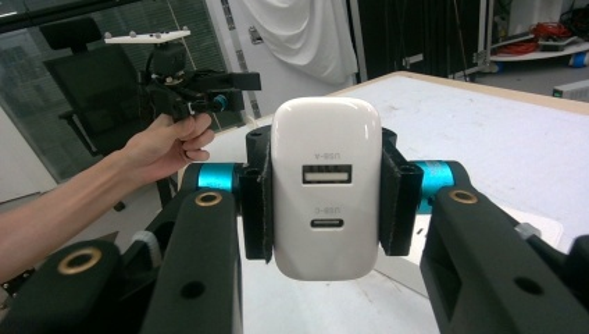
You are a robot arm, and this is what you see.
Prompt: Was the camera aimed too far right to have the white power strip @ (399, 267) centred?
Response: no

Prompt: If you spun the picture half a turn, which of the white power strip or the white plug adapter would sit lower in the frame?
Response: the white plug adapter

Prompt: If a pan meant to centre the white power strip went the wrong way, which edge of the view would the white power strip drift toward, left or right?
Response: right

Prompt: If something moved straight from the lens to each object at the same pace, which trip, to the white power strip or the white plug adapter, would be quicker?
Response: the white plug adapter

